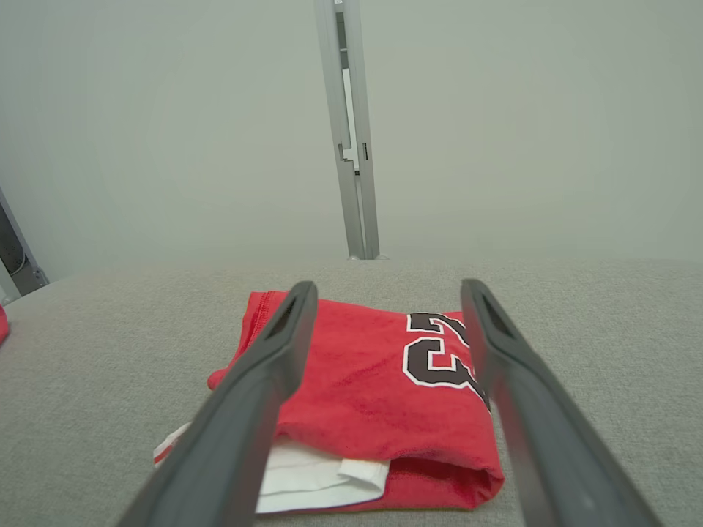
In three-dimensional space, how far apart are the spot at pixel (392, 69) and the spot at pixel (308, 102)? About 18.7cm
Let me know whether the spot at pixel (308, 102) is farther from the camera than 60cm. True or false? True
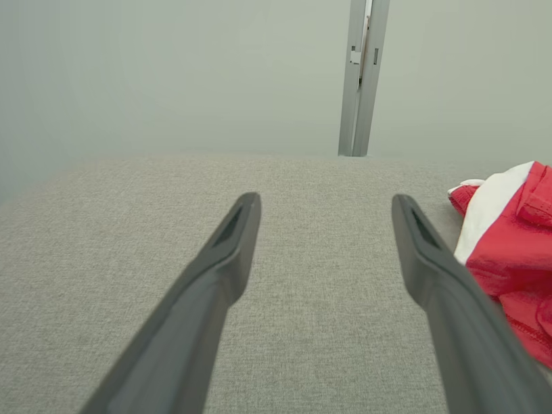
In three-dimensional space, how far apart are the spot at pixel (352, 36) and the spot at pixel (35, 282)? About 69.3cm
Let me know whether the spot at pixel (352, 36) is farther from the camera than 100cm. True or false? False
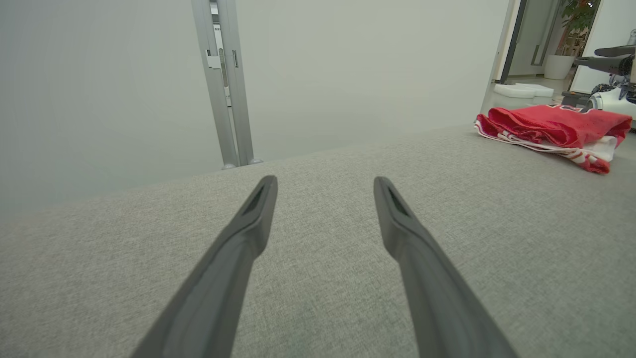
In three-dimensional space, how far apart are the spot at pixel (503, 197) and the spot at pixel (443, 238)? About 10.7cm
Let me know whether the spot at pixel (170, 251) is farther from the camera than 9cm. True or false? True
